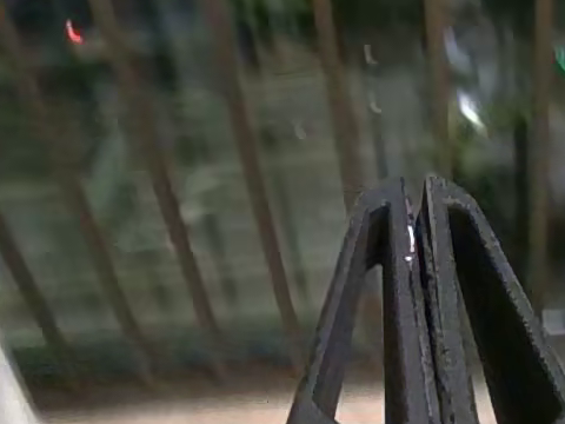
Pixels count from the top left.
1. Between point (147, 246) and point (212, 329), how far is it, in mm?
approx. 197 mm
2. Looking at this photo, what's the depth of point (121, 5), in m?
approx. 0.927 m
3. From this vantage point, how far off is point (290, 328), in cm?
approx. 126.0 cm
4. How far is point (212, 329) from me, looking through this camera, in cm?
approx. 127.5 cm
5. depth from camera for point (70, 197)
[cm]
approx. 111.6 cm
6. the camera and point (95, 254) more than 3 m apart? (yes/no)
no
